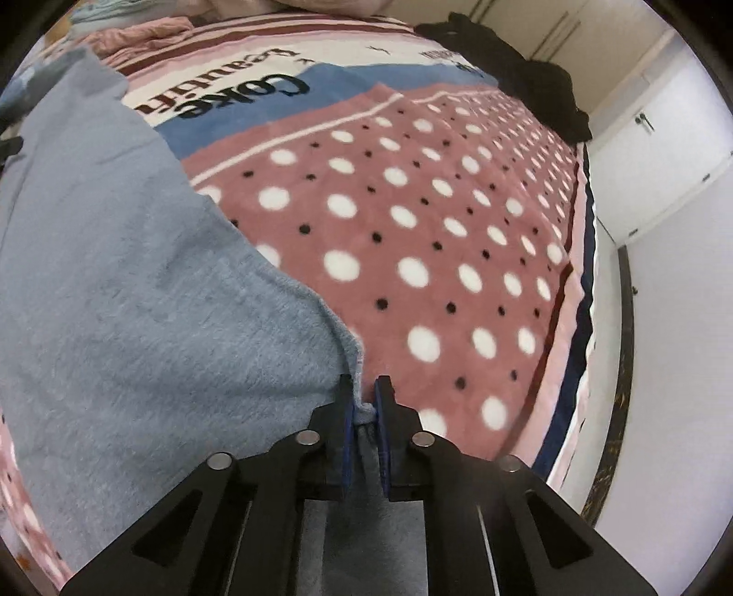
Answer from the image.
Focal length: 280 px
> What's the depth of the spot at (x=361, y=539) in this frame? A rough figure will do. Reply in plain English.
Maybe 94 mm.
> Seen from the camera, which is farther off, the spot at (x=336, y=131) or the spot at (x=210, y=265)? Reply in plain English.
The spot at (x=336, y=131), it's more distant.
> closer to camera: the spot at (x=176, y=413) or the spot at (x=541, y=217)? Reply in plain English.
It's the spot at (x=176, y=413).
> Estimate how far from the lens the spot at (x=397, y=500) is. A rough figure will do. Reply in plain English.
It's 66 mm away.
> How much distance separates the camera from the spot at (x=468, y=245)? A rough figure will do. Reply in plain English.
Approximately 184 mm.
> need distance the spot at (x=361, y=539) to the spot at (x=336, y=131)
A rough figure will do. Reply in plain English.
Somewhere around 272 mm.
